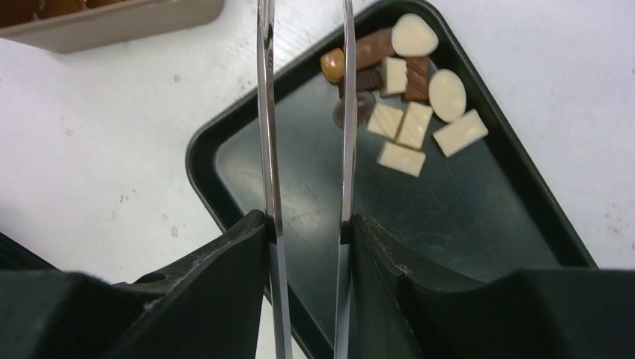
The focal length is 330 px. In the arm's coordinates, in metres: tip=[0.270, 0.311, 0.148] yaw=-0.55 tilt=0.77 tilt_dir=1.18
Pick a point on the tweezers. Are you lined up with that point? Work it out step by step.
Tweezers: at (269, 149)
Going straight down, the gripper lands at: (334, 181)
Error right in the image ≈ -0.013 m
Error up in the image ≈ 0.032 m
Image right, in the arm's axes = (cos(yaw), sin(yaw)) = (cos(-0.55), sin(-0.55)) = (0.853, -0.523)
Image up, in the arm's axes = (-sin(yaw), cos(yaw)) = (0.523, 0.853)
Move = error right × image right + error up × image up = -0.013 × (0.853, -0.523) + 0.032 × (0.523, 0.853) = (0.006, 0.034) m
Goal = tip + move = (0.270, 0.311) + (0.006, 0.034) = (0.276, 0.345) m
Length of the move = √(0.006² + 0.034²) = 0.035 m
Lined up (within 0.02 m)? 0.035 ≥ 0.02, so no
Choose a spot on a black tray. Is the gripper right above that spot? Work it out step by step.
Black tray: at (477, 215)
Going straight down, the gripper lands at: (334, 181)
Error right in the image ≈ 0.123 m
Error up in the image ≈ -0.026 m
Image right, in the arm's axes = (cos(yaw), sin(yaw)) = (cos(-0.55), sin(-0.55)) = (0.853, -0.523)
Image up, in the arm's axes = (-sin(yaw), cos(yaw)) = (0.523, 0.853)
Move = error right × image right + error up × image up = 0.123 × (0.853, -0.523) + (-0.026) × (0.523, 0.853) = (0.091, -0.087) m
Goal = tip + move = (0.270, 0.311) + (0.091, -0.087) = (0.361, 0.224) m
Length of the move = √(0.091² + (-0.087)²) = 0.126 m
Lined up (within 0.02 m)? 0.126 ≥ 0.02, so no
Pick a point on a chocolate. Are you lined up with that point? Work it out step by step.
Chocolate: at (417, 63)
Going straight down, the gripper lands at: (334, 181)
Error right in the image ≈ 0.064 m
Error up in the image ≈ 0.096 m
Image right, in the arm's axes = (cos(yaw), sin(yaw)) = (cos(-0.55), sin(-0.55)) = (0.853, -0.523)
Image up, in the arm's axes = (-sin(yaw), cos(yaw)) = (0.523, 0.853)
Move = error right × image right + error up × image up = 0.064 × (0.853, -0.523) + 0.096 × (0.523, 0.853) = (0.105, 0.048) m
Goal = tip + move = (0.270, 0.311) + (0.105, 0.048) = (0.375, 0.359) m
Length of the move = √(0.105² + 0.048²) = 0.115 m
Lined up (within 0.02 m)? 0.115 ≥ 0.02, so no
